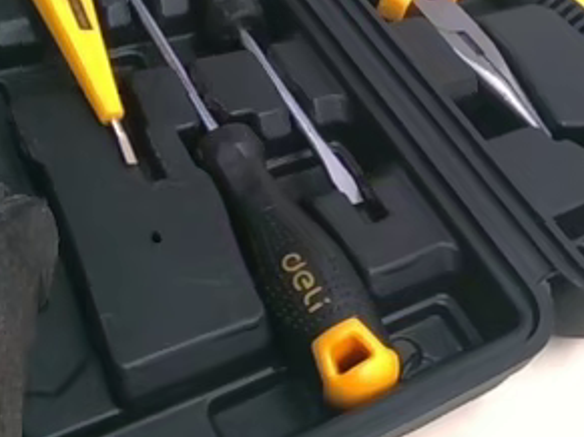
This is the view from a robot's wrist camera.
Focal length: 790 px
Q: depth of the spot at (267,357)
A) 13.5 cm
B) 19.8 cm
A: B)
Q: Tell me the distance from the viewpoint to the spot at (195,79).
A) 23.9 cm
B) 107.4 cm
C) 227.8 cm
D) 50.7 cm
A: A)
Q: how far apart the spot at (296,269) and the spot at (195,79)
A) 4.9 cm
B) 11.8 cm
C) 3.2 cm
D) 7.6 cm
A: D)
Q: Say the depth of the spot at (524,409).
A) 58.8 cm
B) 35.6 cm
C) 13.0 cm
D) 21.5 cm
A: D)
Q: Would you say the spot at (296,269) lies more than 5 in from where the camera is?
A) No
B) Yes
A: B)
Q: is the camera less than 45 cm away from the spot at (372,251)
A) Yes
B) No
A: A)
